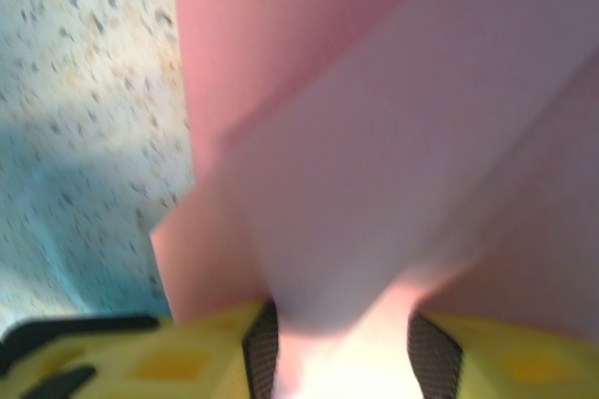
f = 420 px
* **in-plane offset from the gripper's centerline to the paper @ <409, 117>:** right: 1 cm / up: 5 cm
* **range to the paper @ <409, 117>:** 7 cm
